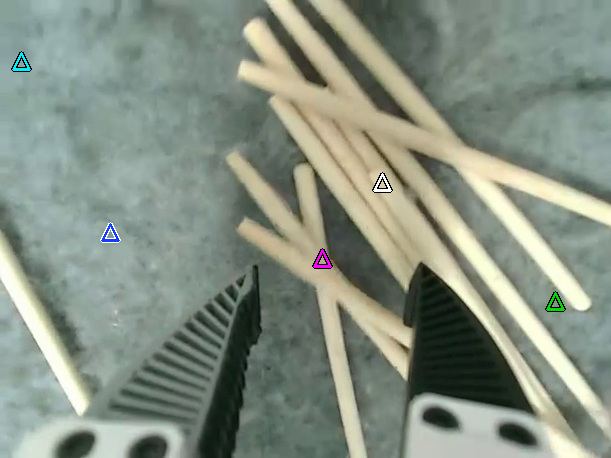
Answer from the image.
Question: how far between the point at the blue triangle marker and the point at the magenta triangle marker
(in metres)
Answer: Around 0.062 m, point to point.

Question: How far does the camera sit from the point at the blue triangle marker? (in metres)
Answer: 0.124 m from the camera.

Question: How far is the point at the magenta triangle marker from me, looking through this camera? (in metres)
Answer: Roughly 0.128 m from the viewpoint.

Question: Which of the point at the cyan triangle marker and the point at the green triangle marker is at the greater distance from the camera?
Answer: It's the point at the green triangle marker.

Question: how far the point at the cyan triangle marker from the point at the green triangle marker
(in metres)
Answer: Somewhere around 0.169 m.

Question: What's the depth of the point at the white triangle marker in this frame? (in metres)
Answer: 0.119 m.

